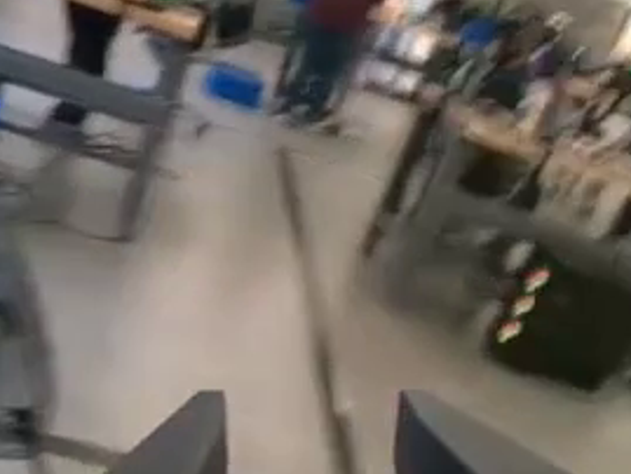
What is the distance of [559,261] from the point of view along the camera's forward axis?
9.807 feet

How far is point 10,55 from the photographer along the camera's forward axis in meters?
2.50

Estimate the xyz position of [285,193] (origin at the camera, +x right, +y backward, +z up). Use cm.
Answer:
(-17.6, -417.5, 23.2)

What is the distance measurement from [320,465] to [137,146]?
158.1 cm

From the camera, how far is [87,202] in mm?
3028

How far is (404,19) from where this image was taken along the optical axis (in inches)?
197.86

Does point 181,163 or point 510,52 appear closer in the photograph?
point 510,52

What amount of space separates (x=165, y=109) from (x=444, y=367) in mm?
1406

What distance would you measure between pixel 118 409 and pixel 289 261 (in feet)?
4.86

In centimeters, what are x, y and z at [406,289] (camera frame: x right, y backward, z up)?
(40.8, -351.5, -24.5)

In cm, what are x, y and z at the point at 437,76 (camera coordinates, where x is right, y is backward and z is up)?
(55.5, -364.9, 74.1)

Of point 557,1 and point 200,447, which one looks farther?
point 557,1

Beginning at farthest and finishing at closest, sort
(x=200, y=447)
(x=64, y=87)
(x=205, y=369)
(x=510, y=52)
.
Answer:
(x=510, y=52) > (x=64, y=87) > (x=205, y=369) > (x=200, y=447)

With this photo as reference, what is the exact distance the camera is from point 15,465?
1.56m

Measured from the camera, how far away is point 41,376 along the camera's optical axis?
125.4 cm

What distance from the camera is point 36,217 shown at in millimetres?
2728

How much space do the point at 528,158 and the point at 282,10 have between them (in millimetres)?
2530

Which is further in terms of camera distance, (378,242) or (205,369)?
(378,242)

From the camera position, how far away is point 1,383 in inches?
49.91

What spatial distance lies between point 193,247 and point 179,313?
0.58 m

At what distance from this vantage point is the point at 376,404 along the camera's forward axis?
7.898ft

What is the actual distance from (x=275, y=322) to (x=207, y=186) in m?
1.31

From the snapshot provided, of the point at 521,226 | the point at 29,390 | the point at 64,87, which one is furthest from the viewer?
the point at 521,226
